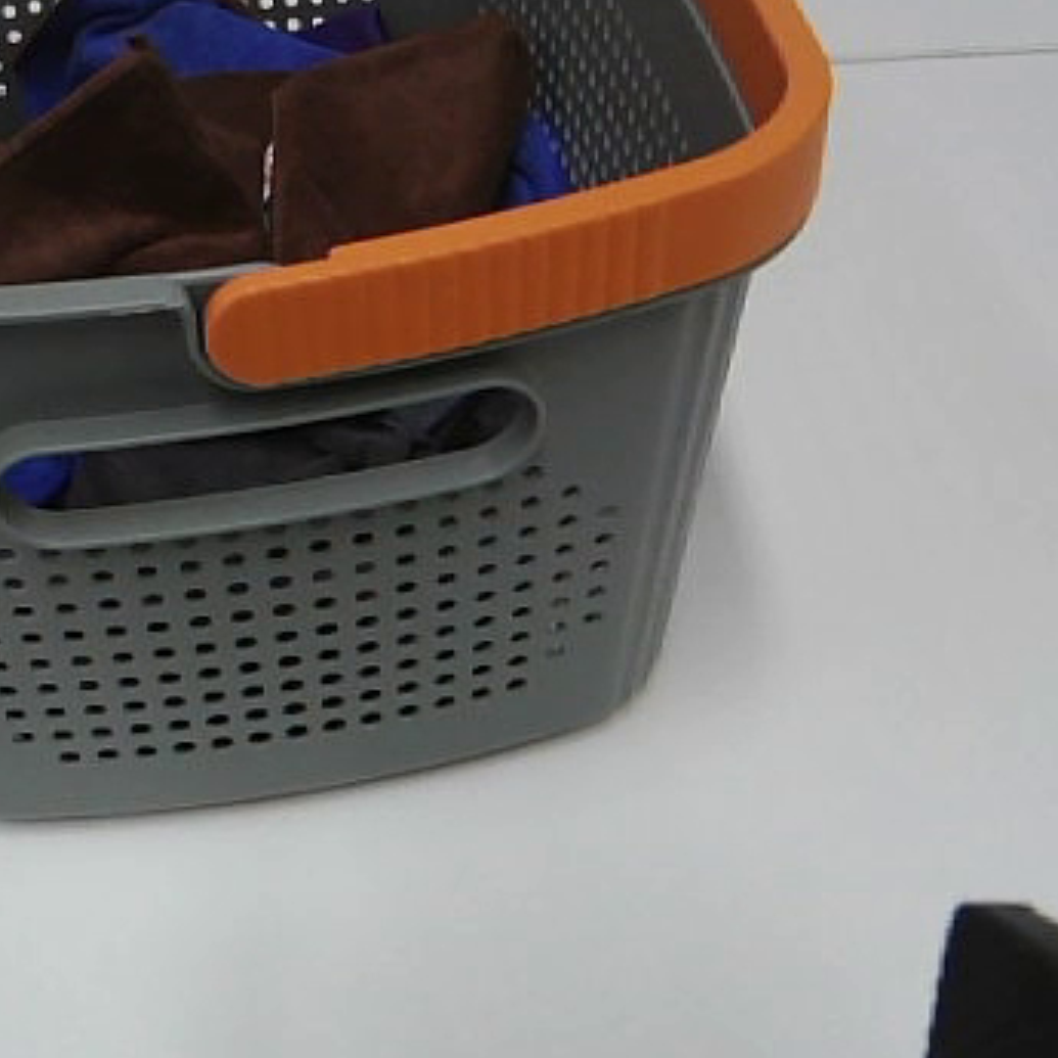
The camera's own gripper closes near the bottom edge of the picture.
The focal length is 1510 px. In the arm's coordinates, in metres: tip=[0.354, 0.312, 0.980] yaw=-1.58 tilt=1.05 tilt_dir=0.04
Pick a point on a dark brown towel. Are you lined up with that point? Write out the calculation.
Dark brown towel: at (179, 148)
Going straight down, the gripper lands: below the image
Gap right in the image ≈ -0.054 m
Gap up in the image ≈ 0.367 m
Image right, in the arm's axes = (cos(yaw), sin(yaw)) = (cos(-1.58), sin(-1.58)) = (-0.009, -1.000)
Image up, in the arm's axes = (-sin(yaw), cos(yaw)) = (1.000, -0.009)
Move = gap right × image right + gap up × image up = -0.054 × (-0.009, -1.000) + 0.367 × (1.000, -0.009) = (0.367, 0.051) m
New position = tip + move = (0.354, 0.312) + (0.367, 0.051) = (0.721, 0.363) m
Length of the move = √(0.367² + 0.051²) = 0.371 m
Lined up (within 0.02 m)? 0.371 ≥ 0.02, so no
